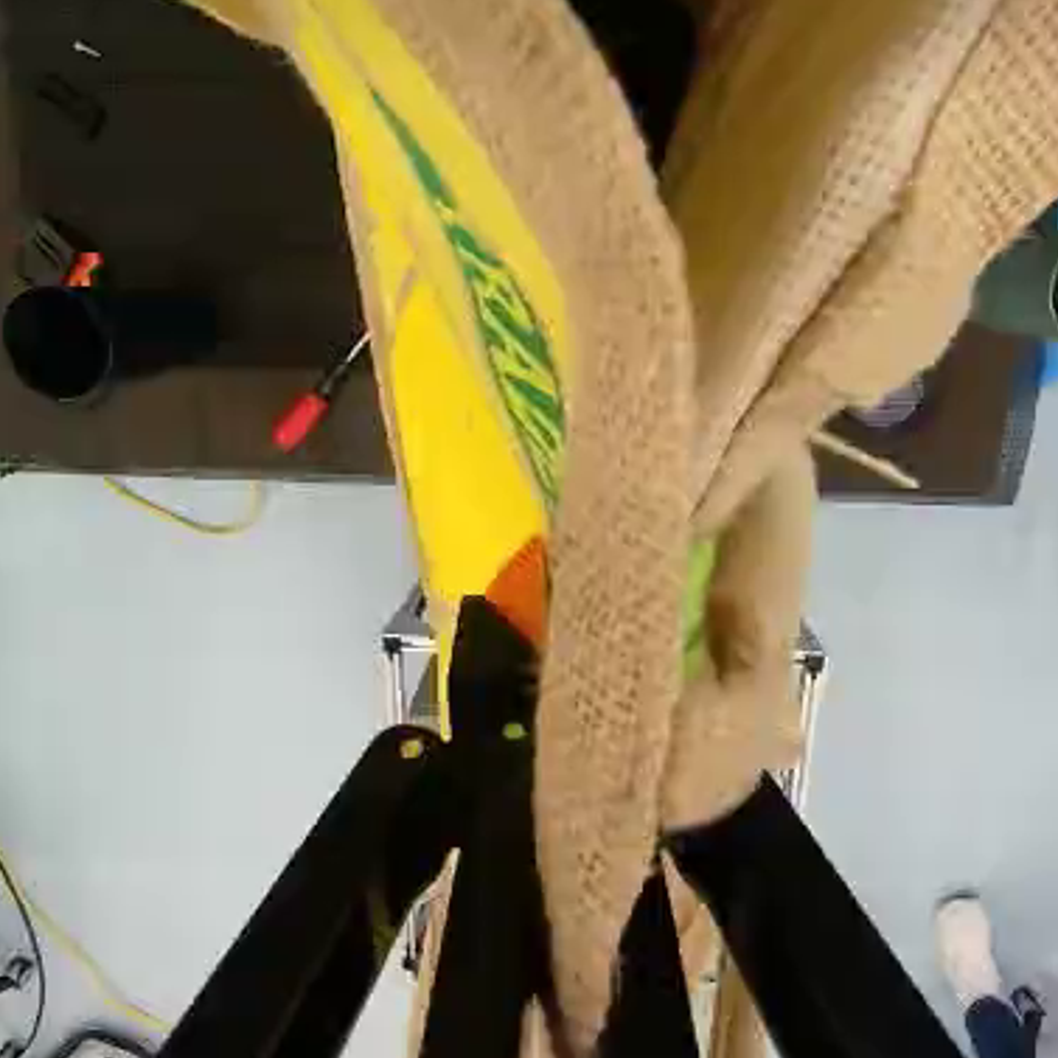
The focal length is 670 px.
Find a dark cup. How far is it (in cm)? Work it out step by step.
Pixel: (77, 340)
Opposite edges: (7, 343), (217, 343)
Apparent size = 217 - 7 = 210 px
Real size ≈ 17.8 cm
Distance from the camera = focal length × real size / apparent size = 670 × 17.8 / 210 = 56.8 cm
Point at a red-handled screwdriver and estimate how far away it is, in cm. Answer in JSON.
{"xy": [301, 416], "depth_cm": 67.1}
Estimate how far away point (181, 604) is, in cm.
152.1
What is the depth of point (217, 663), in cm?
155.1
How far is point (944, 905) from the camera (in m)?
1.574
